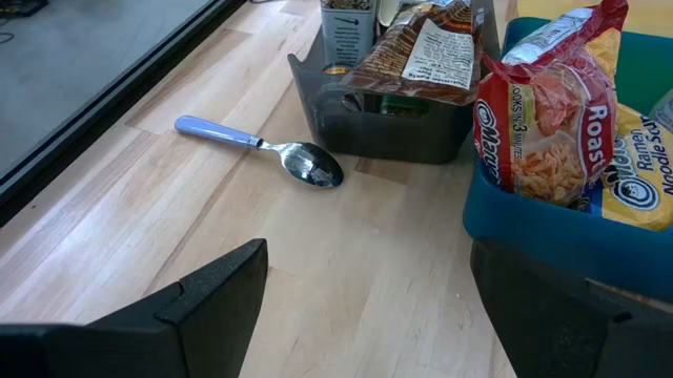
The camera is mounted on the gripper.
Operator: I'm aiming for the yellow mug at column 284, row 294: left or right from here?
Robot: not in this picture
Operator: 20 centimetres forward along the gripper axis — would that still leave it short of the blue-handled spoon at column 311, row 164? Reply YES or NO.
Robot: NO
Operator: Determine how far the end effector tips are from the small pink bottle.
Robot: not found
